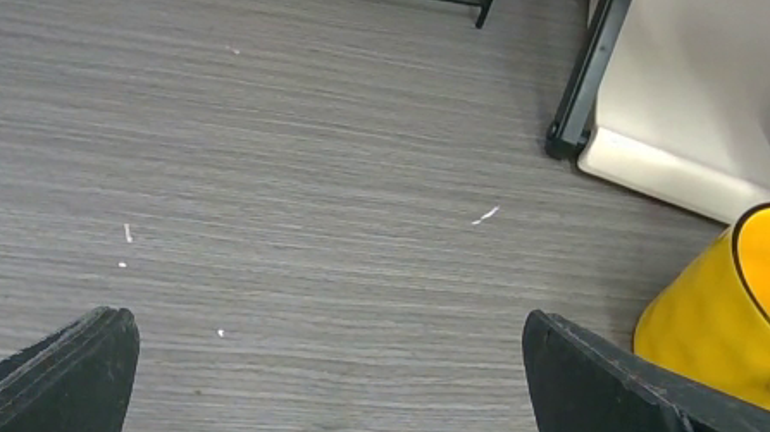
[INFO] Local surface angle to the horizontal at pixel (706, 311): 88°
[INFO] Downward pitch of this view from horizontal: 49°
